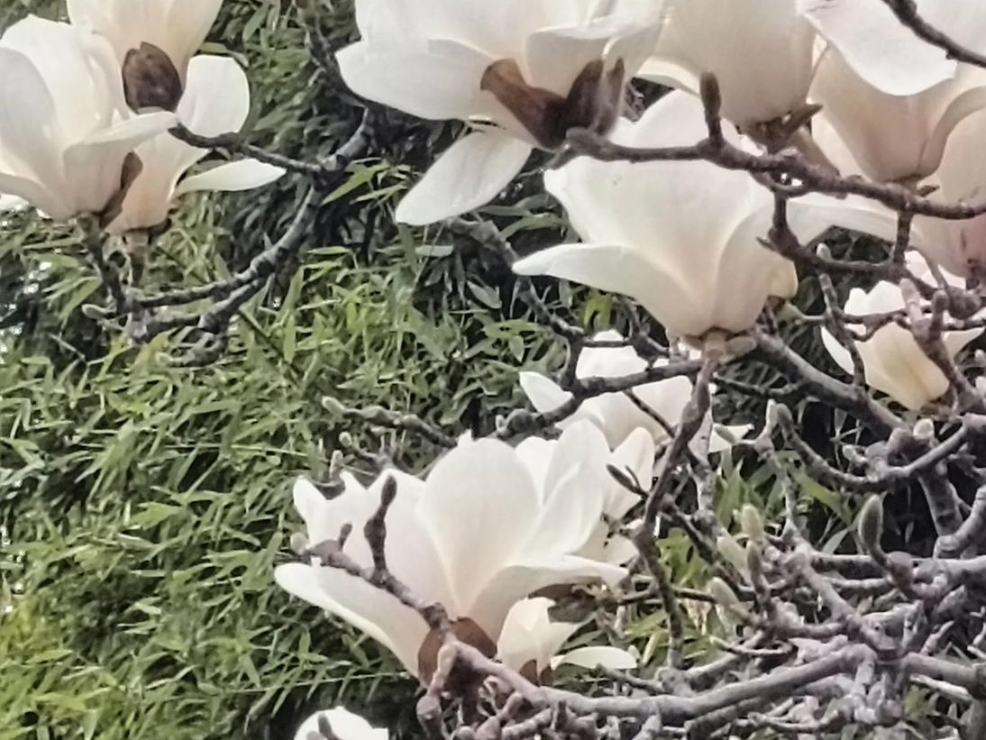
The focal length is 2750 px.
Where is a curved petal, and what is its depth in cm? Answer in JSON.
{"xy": [463, 178], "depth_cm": 87.6}
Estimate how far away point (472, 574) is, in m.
0.95
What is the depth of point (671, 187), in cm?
83.9
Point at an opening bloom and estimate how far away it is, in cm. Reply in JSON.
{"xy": [505, 31], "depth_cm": 82.7}
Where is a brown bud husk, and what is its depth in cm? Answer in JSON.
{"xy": [558, 110], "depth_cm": 83.1}
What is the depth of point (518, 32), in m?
0.83
